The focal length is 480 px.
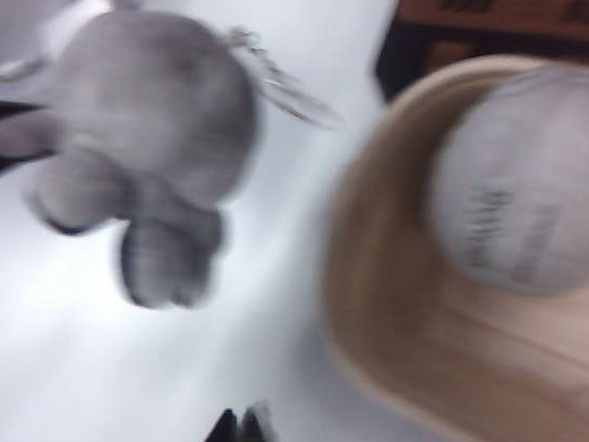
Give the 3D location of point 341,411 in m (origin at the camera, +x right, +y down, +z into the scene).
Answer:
(0.019, 0.079, 0.200)

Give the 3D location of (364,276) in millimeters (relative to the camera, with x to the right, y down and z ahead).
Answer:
(26, 20, 177)

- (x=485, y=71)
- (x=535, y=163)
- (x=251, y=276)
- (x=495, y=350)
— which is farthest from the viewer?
(x=251, y=276)

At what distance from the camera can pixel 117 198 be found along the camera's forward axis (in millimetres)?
112

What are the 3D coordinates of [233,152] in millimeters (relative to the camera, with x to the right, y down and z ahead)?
(-16, -18, 126)

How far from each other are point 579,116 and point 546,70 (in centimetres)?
1.8

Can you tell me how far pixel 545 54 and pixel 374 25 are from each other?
0.276 ft

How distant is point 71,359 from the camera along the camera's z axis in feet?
0.81

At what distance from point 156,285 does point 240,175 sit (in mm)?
37

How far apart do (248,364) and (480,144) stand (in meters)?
0.14

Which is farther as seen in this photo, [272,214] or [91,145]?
[272,214]

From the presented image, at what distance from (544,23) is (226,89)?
117 mm

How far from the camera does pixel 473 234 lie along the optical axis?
0.474 ft

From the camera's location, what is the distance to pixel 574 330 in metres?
0.17

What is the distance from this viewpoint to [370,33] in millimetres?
226

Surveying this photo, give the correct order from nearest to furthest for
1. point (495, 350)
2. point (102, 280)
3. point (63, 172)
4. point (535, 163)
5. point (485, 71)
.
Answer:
point (63, 172), point (535, 163), point (485, 71), point (495, 350), point (102, 280)

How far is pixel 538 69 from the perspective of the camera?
0.14m

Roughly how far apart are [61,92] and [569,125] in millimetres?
126

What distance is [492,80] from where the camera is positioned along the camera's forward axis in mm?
157

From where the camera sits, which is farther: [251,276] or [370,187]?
[251,276]

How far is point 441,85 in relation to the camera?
0.16 metres

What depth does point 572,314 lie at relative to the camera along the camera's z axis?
0.17 metres
